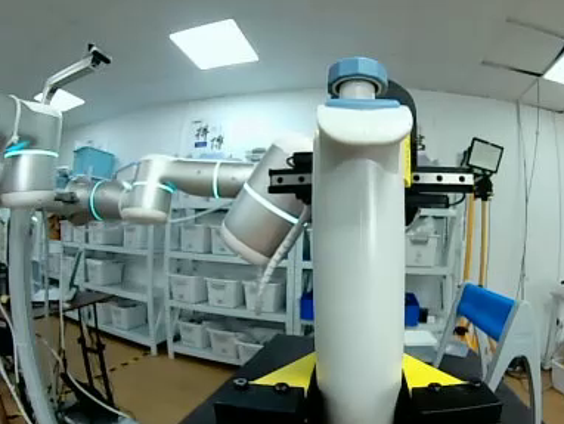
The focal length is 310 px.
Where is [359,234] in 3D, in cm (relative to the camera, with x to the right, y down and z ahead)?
(2.3, 0.7, 9.1)

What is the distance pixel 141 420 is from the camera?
145.6 cm

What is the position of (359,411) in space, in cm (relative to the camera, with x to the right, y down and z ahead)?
(2.2, 6.5, 8.5)

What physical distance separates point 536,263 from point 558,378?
45.90 inches

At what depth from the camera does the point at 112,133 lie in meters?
3.749

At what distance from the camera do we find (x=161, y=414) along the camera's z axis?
1.569 m

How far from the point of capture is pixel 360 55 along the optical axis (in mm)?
2318

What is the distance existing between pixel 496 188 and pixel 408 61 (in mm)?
1405

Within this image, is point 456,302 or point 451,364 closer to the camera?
point 456,302

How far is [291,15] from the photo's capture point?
1.927 meters

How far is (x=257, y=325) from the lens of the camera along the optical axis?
8.480 feet

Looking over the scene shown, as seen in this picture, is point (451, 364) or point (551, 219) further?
point (551, 219)

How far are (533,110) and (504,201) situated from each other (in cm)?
112.1

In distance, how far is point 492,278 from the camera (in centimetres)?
225.2

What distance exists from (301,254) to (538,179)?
235.0 cm

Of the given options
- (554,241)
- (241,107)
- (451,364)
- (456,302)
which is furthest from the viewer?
(241,107)

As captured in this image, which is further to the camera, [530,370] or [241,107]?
[241,107]

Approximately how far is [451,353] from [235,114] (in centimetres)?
301.3

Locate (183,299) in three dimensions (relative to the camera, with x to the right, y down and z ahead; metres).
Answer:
(-0.872, 0.709, 2.520)

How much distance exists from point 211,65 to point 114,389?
2.732m

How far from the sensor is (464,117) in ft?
8.214

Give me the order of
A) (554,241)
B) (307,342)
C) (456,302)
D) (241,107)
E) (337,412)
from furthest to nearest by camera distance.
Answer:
(241,107), (554,241), (307,342), (456,302), (337,412)

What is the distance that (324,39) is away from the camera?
2.169 meters
